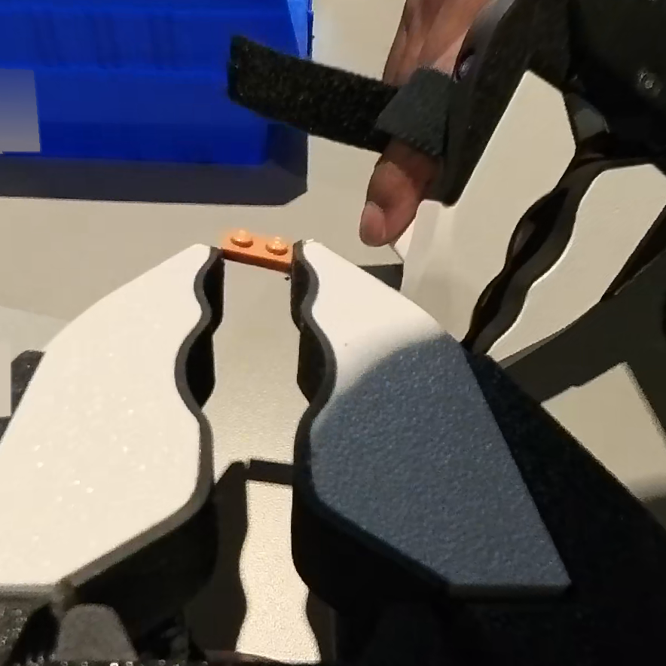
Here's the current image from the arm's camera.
Say the depth of the spot at pixel (495, 297). Reply in plain English. -> Maybe 198 millimeters.
Say the depth of the spot at pixel (383, 431). Reply in plain English. -> Maybe 83 millimeters.
Say the depth of the spot at pixel (291, 591). Reply in plain English. -> Maybe 173 millimeters.
Say the depth of the spot at pixel (236, 287). Reply in plain English. -> Maybe 237 millimeters.
